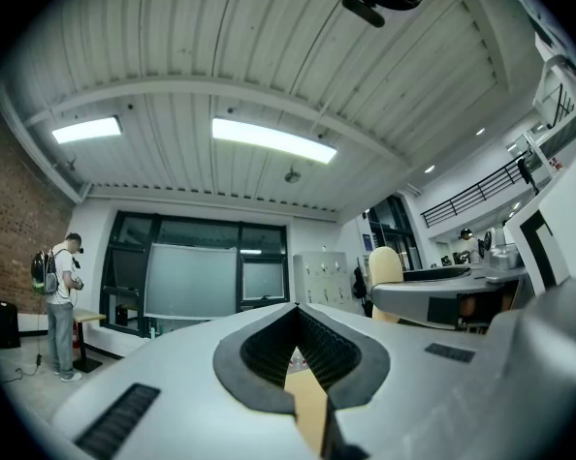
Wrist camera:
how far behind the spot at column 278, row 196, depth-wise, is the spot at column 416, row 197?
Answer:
3.08 meters.
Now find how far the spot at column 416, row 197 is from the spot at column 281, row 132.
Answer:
7.82 meters.
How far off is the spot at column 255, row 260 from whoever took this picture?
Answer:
2.59 meters.
